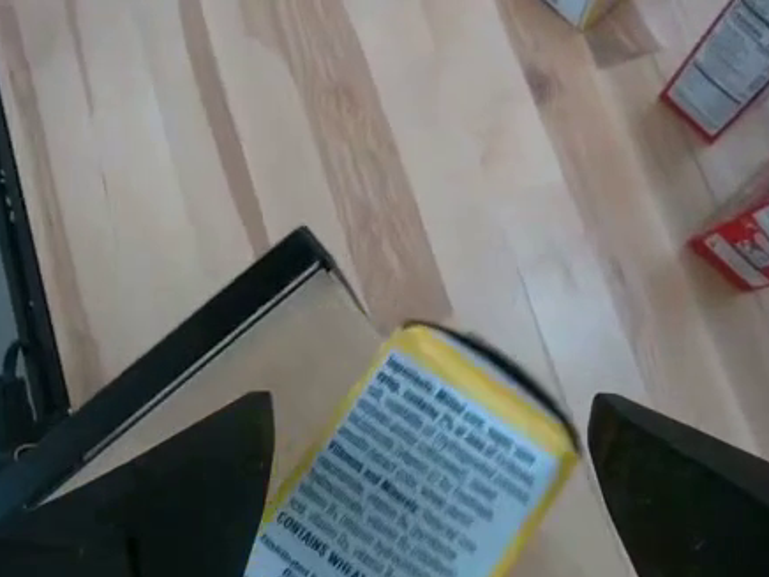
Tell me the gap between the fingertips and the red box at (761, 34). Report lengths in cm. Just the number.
26.2
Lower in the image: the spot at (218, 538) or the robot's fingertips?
the spot at (218, 538)
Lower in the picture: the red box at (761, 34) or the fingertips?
the fingertips
